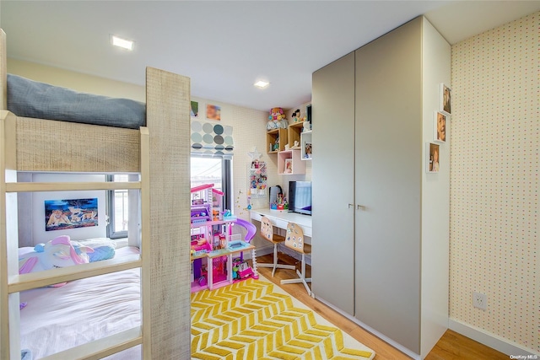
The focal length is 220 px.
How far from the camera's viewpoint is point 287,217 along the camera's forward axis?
2990 mm

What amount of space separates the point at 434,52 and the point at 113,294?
3030 millimetres

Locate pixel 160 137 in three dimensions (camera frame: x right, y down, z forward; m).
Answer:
(-0.44, -0.17, 0.88)

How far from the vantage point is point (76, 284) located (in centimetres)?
181

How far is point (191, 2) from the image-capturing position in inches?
54.7

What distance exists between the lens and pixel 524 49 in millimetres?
1509

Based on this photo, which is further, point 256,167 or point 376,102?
point 256,167

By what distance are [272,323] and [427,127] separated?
6.67ft

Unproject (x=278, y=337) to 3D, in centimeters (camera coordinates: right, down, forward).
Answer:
(7, 129, 177)

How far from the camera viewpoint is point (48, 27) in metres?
1.61

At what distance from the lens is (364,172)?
1844 mm

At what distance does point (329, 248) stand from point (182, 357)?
1.57m

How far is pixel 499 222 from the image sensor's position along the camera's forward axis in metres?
1.62

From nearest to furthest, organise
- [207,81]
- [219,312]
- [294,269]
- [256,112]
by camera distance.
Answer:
[219,312] < [207,81] < [294,269] < [256,112]

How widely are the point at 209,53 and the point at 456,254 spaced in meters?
2.77

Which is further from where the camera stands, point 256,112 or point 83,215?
point 256,112

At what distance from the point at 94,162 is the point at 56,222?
2278mm

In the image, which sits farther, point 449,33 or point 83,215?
point 83,215

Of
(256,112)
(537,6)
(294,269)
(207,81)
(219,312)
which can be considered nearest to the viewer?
(537,6)

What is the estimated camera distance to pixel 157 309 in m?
0.86

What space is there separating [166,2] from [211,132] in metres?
1.87

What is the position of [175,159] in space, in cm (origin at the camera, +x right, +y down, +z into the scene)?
(-39, -8, 90)

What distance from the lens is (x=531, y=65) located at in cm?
148
